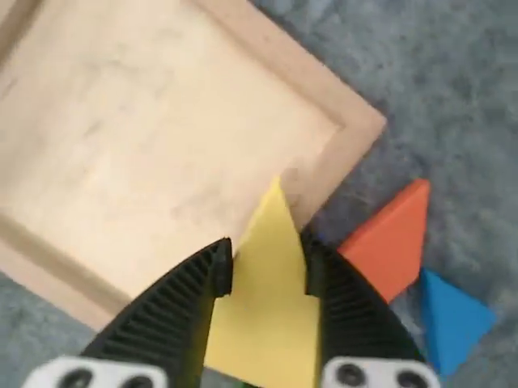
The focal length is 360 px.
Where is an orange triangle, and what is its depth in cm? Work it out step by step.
Pixel: (388, 238)
Edge pixels: (377, 211), (421, 256)
Span in pixels = √((421 − 377)² + (256 − 211)²) = 63 px
Real span ≈ 2.2 cm
Distance from the camera = focal length × real span ÷ span in pixels = 360 × 2.2 ÷ 63 = 12.6 cm
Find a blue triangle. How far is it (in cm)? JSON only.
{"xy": [449, 316], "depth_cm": 13.4}
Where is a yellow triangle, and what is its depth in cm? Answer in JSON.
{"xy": [271, 316], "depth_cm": 12.6}
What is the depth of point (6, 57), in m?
0.12
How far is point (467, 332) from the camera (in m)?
0.14
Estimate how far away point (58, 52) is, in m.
0.12
